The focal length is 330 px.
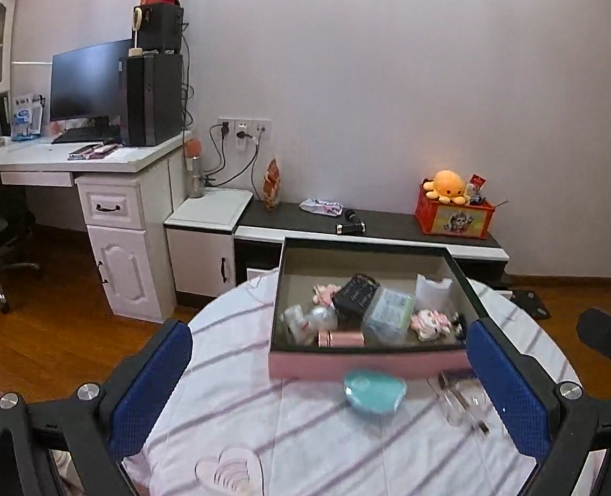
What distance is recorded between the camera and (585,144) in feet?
4.284

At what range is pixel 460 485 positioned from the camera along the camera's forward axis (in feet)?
0.785

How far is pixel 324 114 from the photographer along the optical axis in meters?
1.399

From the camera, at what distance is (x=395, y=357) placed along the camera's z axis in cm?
34.9

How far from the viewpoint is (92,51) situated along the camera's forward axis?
1127mm

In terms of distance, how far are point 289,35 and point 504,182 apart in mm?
1292

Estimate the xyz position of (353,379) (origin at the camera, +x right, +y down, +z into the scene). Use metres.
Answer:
(0.051, 0.144, 0.341)

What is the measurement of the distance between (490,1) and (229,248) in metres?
1.643

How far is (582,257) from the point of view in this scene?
5.439 feet

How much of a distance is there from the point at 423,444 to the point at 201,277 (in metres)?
1.256

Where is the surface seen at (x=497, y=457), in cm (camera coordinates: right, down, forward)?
(20.0, 23.2, 26.0)

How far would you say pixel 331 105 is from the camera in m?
1.374

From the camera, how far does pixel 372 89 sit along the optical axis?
1.325 m

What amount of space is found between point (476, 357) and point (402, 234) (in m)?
1.360

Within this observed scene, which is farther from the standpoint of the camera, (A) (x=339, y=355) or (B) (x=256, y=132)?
(B) (x=256, y=132)

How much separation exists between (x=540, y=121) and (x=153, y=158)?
1.807 meters

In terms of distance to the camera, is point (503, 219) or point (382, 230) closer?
point (382, 230)

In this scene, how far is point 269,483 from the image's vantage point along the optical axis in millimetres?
249

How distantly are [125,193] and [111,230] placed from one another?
0.184 metres

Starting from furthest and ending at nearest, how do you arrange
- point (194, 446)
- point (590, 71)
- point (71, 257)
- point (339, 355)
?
1. point (71, 257)
2. point (590, 71)
3. point (339, 355)
4. point (194, 446)

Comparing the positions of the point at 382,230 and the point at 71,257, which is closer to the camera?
the point at 382,230

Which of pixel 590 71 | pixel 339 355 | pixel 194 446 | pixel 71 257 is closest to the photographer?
pixel 194 446

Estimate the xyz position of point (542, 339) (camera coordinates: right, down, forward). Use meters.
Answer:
(0.373, 0.154, 0.414)
